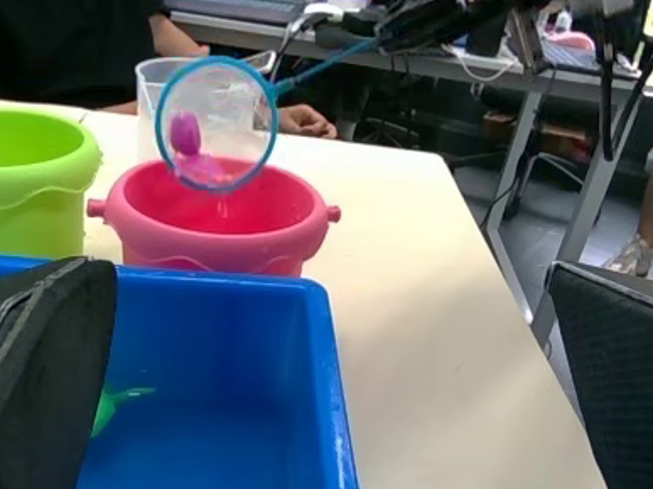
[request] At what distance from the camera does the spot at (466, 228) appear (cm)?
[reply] 52.1
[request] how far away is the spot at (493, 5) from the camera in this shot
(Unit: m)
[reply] 0.331
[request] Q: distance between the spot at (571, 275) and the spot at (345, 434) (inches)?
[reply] 5.3
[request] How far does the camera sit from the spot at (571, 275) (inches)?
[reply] 3.7
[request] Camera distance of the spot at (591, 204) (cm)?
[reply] 130.6
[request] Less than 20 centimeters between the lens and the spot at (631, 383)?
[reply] yep
